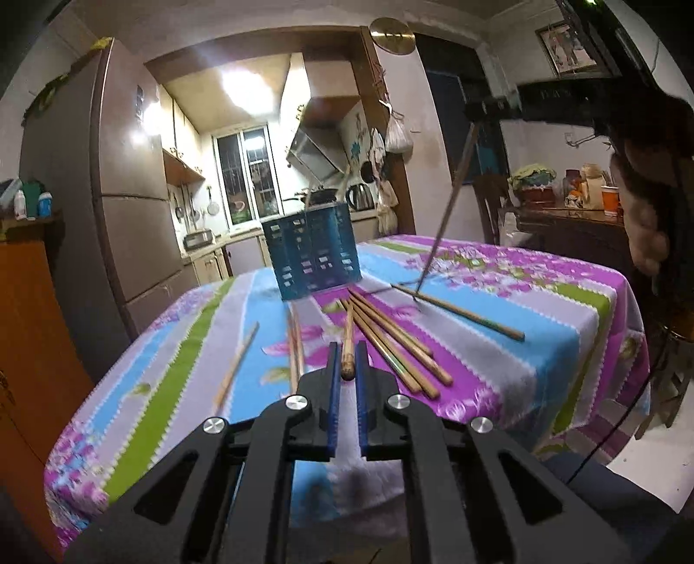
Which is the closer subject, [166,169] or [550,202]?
[550,202]

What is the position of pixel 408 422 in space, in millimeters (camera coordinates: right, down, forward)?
(17, 38, 67)

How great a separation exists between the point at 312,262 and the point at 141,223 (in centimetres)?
80.4

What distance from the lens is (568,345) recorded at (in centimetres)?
17.0

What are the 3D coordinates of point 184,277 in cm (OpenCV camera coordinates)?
(-77.8, -4.5, 109.4)

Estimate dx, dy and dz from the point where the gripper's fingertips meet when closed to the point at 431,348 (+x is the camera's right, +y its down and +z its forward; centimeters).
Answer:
(7.5, 2.0, 9.6)

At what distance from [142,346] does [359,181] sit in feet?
6.815

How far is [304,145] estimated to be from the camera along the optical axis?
7.740 feet

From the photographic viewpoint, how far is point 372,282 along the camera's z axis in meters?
0.449

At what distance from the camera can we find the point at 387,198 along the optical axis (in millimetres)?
1575

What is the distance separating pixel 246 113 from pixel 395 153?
2.395m

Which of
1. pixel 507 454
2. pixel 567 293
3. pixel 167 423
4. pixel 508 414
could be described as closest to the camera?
pixel 507 454

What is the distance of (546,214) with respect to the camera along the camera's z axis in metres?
0.782

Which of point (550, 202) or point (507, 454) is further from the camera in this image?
point (550, 202)

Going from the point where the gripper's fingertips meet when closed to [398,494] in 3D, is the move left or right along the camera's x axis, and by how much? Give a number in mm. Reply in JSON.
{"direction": "right", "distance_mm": 31}

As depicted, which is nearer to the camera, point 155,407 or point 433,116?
point 155,407

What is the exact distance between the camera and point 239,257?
2.919 meters

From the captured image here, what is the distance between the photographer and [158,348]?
33.9cm

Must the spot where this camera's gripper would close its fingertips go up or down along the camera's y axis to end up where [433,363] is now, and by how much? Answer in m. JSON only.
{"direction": "down", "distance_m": 0.025}

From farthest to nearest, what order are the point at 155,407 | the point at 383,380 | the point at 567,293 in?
1. the point at 567,293
2. the point at 155,407
3. the point at 383,380

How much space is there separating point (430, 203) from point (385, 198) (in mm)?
289

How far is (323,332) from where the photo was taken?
30.2cm

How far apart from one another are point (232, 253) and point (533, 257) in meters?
3.030

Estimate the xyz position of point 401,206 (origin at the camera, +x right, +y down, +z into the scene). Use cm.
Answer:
(32.8, -50.0, 158.2)

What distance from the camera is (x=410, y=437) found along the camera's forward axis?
0.062 m

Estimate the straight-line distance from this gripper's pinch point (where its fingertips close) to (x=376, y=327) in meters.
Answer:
0.155

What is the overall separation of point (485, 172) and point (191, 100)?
2.822 meters
